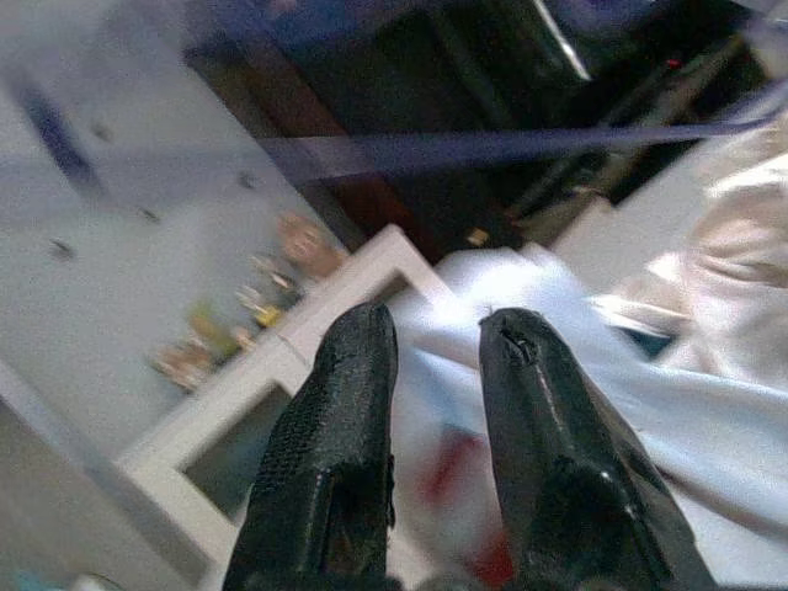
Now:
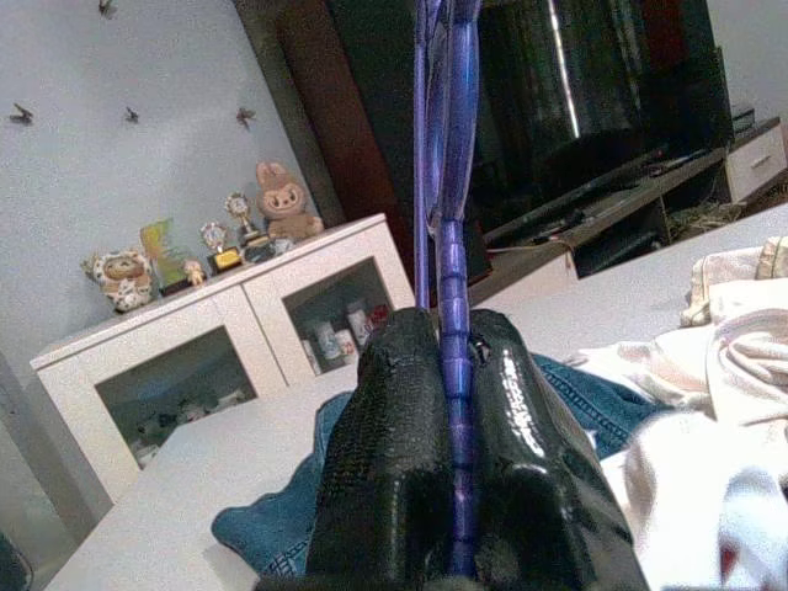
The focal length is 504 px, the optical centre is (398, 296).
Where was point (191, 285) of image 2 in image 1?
[240, 348]
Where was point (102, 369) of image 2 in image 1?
[181, 452]
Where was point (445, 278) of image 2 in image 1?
moved
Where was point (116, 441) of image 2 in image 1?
[212, 513]
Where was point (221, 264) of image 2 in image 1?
[262, 320]
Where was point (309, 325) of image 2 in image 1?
hidden
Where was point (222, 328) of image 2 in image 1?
[276, 381]
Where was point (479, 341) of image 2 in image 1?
on the gripper
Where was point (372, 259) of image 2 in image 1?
[395, 268]
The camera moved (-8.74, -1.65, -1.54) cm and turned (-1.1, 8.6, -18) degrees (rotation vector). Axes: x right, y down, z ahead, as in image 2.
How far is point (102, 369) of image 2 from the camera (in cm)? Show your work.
Same point in image 1: (181, 452)
Lens distortion: small
Without the rotation = (181, 452) rotated by (1.1, -8.6, 18) degrees = (46, 362)
Parallax in x = 46 - 102 = -56 px
Pixels from centre = 46 - 398 = -352 px
Depth = (focal length * move right - pixels from centre * move ahead) / parallax = (504 * (-8.74) - (-352) * (-1.54)) / (-56) = (-4404.96 - 542.08) / (-56) = -4947.04 / (-56) = 88.3 cm
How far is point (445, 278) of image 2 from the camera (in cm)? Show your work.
Same point in image 1: it moved, so can't triangulate
Depth ~ 8.4 cm
